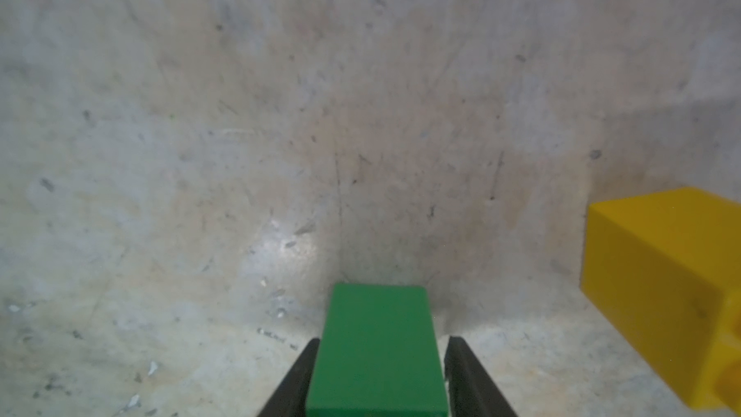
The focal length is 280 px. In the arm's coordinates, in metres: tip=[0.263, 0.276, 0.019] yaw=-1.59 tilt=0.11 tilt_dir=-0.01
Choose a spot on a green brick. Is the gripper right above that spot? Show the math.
Green brick: at (376, 374)
Spot straight below the gripper: (391, 329)
Error right in the image ≈ -0.004 m
Error up in the image ≈ 0.017 m, after correcting for the viewing angle (in raw pixels, the point is below the landing spot)
Image right, in the arm's axes = (cos(yaw), sin(yaw)) = (cos(-1.59), sin(-1.59)) = (-0.019, -1.000)
Image up, in the arm's axes = (-sin(yaw), cos(yaw)) = (1.000, -0.019)
Move = error right · image right + error up · image up = -0.004 · (-0.019, -1.000) + 0.017 · (1.000, -0.019) = (0.017, 0.004) m
New position = tip + move = (0.263, 0.276) + (0.017, 0.004) = (0.280, 0.280) m
Distance to move = √(0.017² + 0.004²) = 0.017 m
Lined up (within 0.02 m)? 0.017 < 0.02, so yes
